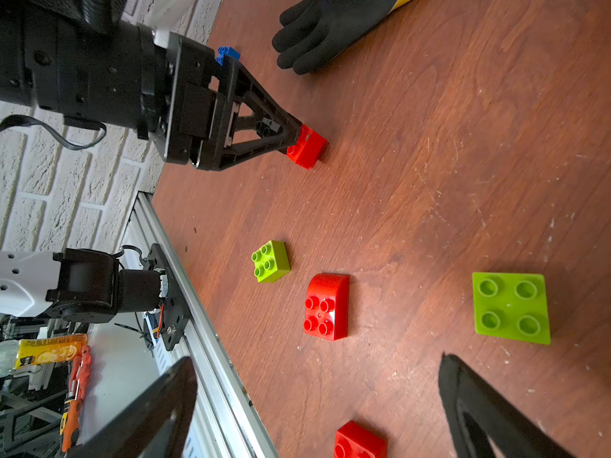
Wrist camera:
Operator: Which way is the lime green studded brick at column 509, row 296, left or right of the gripper jaws? Tell me briefly.
Robot: Right, that's it.
Operator: remaining fingertip advance to the lime green studded brick at column 509, row 296? Tell me briefly.
Robot: 42 mm forward.
